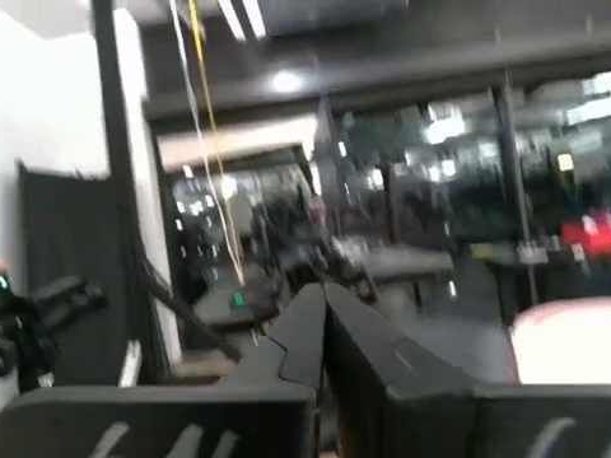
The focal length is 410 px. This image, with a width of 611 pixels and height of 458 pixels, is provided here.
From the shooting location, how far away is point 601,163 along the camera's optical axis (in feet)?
12.005

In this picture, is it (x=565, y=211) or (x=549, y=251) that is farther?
(x=565, y=211)

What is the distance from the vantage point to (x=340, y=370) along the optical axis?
8.5 centimetres

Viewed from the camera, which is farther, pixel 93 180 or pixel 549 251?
pixel 93 180

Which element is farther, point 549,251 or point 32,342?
point 549,251

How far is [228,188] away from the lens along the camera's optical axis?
367.4cm

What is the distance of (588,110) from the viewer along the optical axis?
12.001ft

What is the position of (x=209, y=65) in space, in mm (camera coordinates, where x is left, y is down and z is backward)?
(873, -1482, -3700)

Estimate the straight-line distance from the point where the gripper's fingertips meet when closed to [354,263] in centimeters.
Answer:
53.2

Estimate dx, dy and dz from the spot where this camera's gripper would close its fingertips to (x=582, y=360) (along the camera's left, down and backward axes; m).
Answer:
(-0.194, 0.076, -0.195)

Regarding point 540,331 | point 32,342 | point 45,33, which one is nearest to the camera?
point 540,331

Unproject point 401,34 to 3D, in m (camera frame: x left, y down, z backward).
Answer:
(-0.841, -1.706, -3.659)

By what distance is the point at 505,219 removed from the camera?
3.794 m

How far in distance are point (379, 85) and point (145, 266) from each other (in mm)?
3341

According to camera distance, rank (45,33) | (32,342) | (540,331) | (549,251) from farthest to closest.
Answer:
(45,33)
(549,251)
(32,342)
(540,331)

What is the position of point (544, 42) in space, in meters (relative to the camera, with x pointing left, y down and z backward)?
(-2.019, -1.581, -3.567)

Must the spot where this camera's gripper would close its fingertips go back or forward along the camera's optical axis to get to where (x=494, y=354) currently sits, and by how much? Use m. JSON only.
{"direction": "forward", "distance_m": 0.158}

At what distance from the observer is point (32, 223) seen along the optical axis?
2.851 metres

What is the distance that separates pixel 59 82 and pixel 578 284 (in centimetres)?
474.1

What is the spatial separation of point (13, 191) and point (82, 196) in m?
0.493

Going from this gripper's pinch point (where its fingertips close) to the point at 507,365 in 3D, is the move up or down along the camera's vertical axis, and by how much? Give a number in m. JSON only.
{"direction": "down", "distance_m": 0.068}

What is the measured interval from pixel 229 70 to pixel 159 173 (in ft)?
3.692

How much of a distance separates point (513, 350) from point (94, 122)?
162.96 inches

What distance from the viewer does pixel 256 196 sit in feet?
12.003

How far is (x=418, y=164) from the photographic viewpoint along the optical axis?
12.757 ft

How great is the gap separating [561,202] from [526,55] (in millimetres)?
1312

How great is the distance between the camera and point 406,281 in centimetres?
120.9
